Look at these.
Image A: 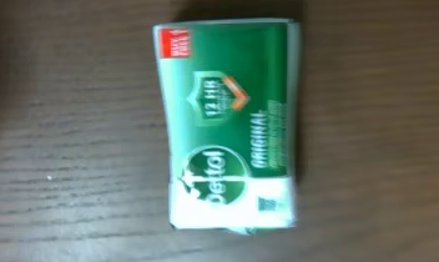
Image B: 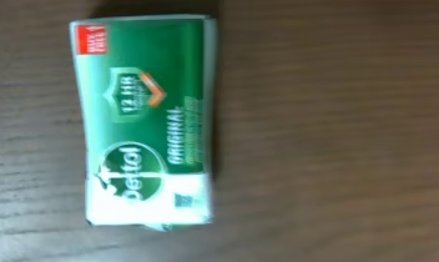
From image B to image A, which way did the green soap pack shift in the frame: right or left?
right
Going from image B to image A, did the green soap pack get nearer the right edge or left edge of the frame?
right edge
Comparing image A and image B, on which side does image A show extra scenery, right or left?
left
